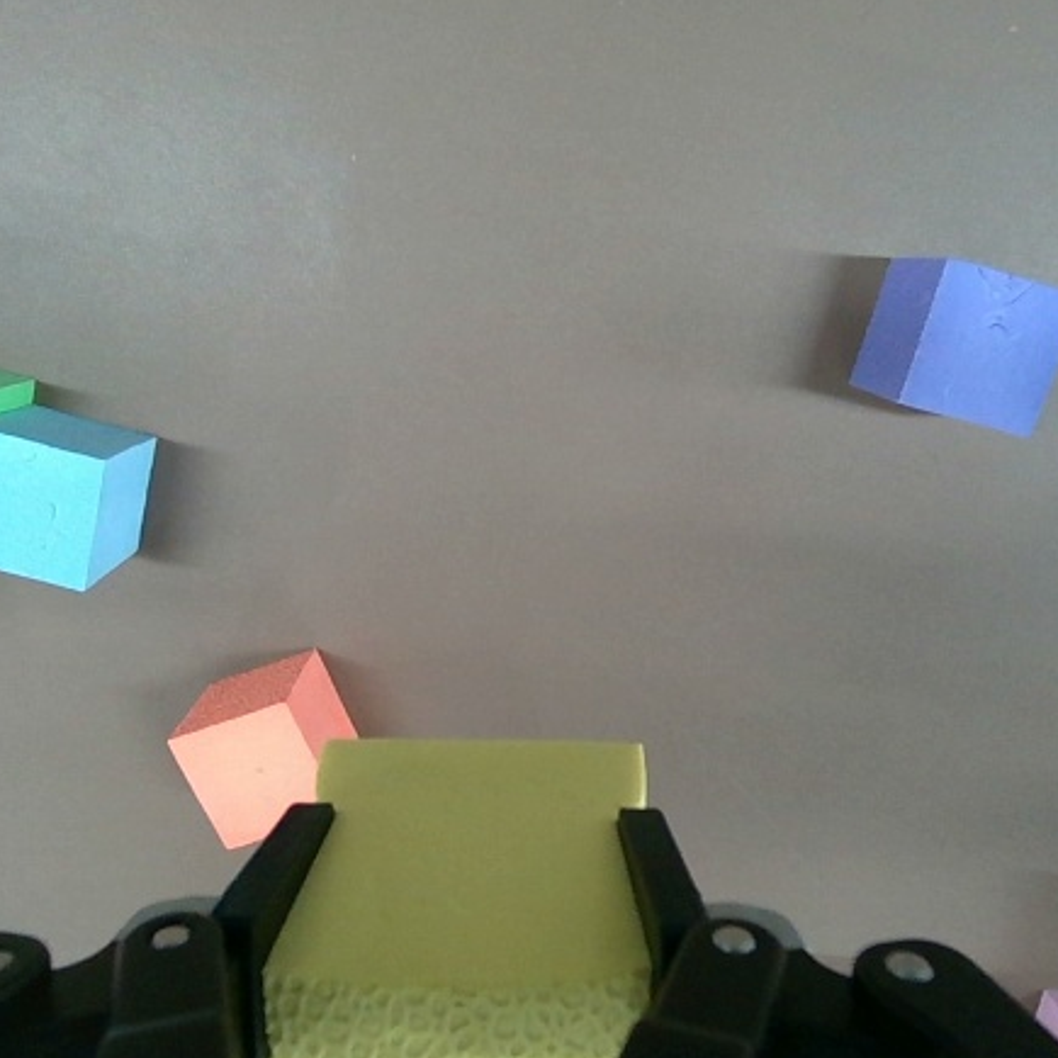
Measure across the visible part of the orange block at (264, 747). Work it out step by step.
Actual size ≈ 8.1 cm
Endpoints: (190, 785), (344, 708)
Size in pixels = √((344 - 190)² + (785 - 708)²) = 172 px
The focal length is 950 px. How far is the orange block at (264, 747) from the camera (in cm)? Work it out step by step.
Depth = focal length · actual size / size in pixels = 950 · 8.1 / 172 = 44.7 cm
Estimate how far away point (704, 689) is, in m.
0.486
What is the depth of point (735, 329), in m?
0.437
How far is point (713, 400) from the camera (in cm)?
44.6
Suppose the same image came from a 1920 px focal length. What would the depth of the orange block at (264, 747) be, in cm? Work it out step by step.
Depth = focal length · actual size / size in pixels = 1920 · 8.1 / 172 = 90.4 cm
